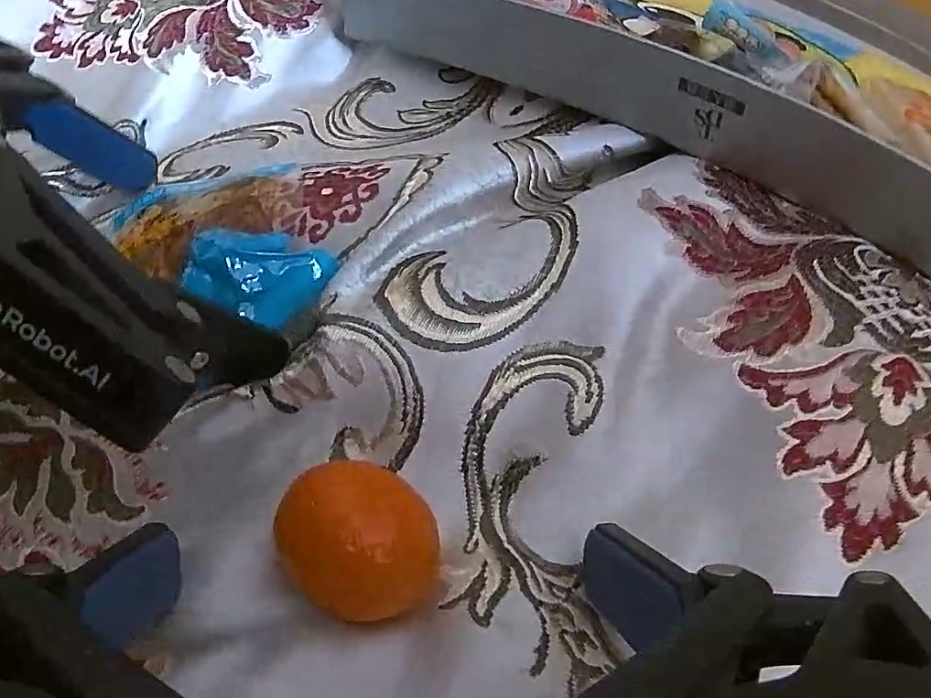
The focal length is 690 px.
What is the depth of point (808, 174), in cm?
18.3
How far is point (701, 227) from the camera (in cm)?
18.7
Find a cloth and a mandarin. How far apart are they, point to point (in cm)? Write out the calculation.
Cloth: at (569, 327), depth ~ 17.3 cm
Mandarin: at (356, 537), depth ~ 13.9 cm
Gap in the image plane ~ 7.1 cm
Depth gap = 17.3 - 13.9 = 3.4 cm
Distance = sqrt(gap in the image plane**2 + depth gap**2) = sqrt(7.1**2 + 3.4**2) = 7.9 cm
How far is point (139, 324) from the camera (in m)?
0.12
